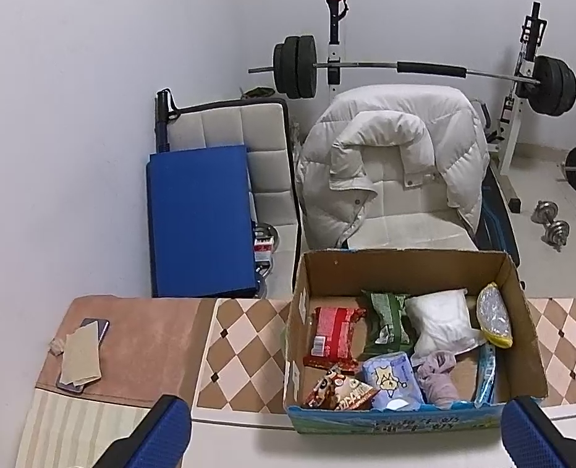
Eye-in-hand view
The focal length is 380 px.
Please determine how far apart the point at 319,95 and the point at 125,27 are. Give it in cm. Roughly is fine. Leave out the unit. 127
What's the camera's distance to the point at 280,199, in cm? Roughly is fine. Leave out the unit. 121
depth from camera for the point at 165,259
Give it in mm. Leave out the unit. 1051
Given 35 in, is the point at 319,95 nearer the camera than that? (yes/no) No.
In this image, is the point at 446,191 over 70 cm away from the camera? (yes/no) Yes.
